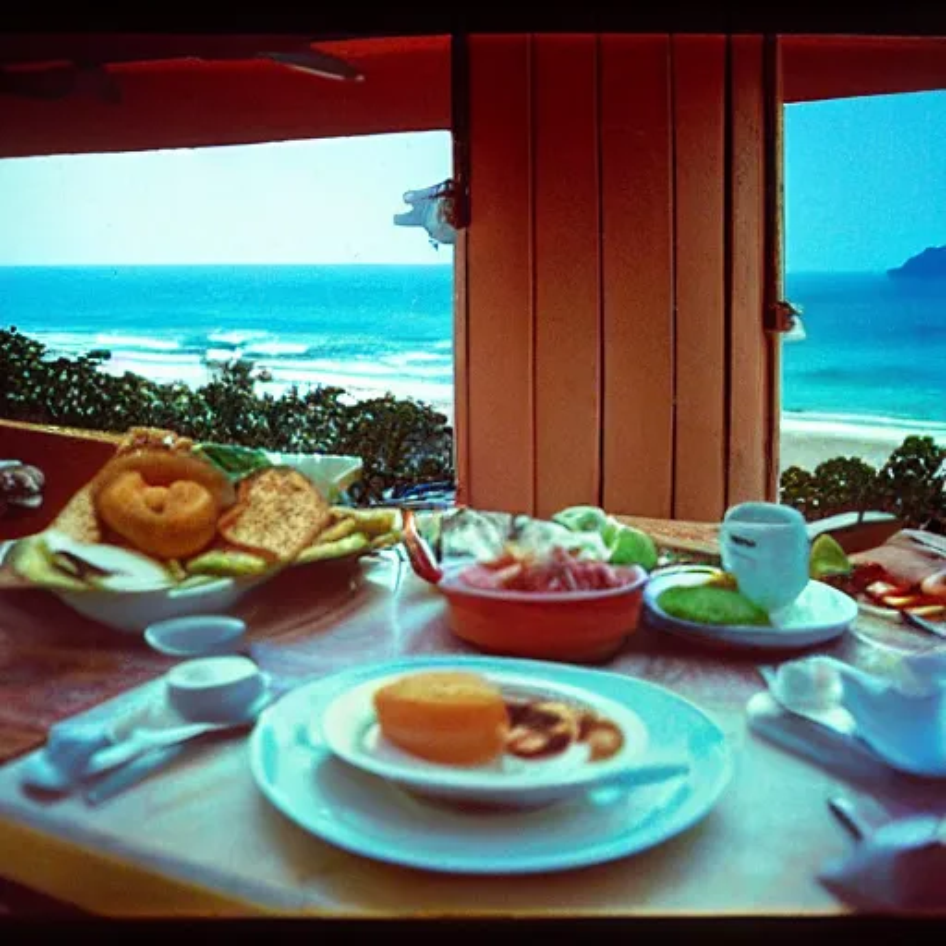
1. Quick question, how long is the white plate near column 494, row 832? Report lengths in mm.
283 millimeters
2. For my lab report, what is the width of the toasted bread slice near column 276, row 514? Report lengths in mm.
83 millimeters
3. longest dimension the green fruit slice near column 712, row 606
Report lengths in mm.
80 millimeters
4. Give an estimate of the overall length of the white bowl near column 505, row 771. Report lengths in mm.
221 millimeters
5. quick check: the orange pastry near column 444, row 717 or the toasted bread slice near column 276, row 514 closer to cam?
The orange pastry
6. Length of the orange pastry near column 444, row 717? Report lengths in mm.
84 millimeters
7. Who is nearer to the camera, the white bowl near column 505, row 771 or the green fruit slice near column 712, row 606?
The white bowl
